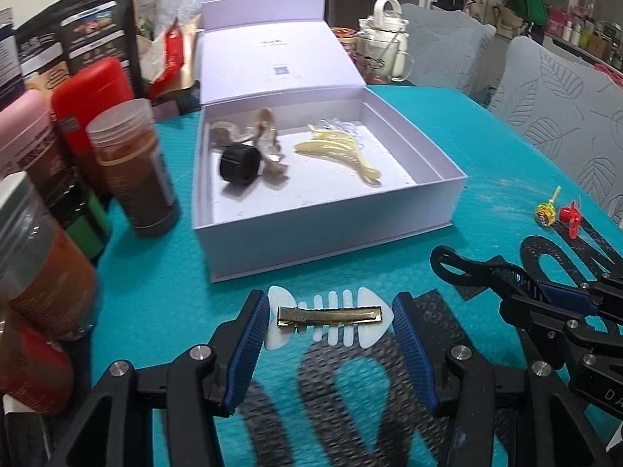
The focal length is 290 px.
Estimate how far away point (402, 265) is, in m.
0.23
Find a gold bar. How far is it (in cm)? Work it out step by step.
Location: (288, 316)
Edge pixels: (277, 316), (381, 316)
Size in the image = 381 - 277 = 104 px
Real size ≈ 4.3 cm
Depth = focal length · real size / size in the image = 290 · 4.3 / 104 = 12.0 cm
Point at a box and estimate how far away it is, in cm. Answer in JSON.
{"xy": [270, 50], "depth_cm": 37.4}
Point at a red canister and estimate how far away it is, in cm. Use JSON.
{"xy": [100, 85], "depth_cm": 20.5}
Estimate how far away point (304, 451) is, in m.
0.13
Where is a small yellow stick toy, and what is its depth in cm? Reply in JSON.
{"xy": [545, 212], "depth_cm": 25.9}
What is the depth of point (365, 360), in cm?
17.3
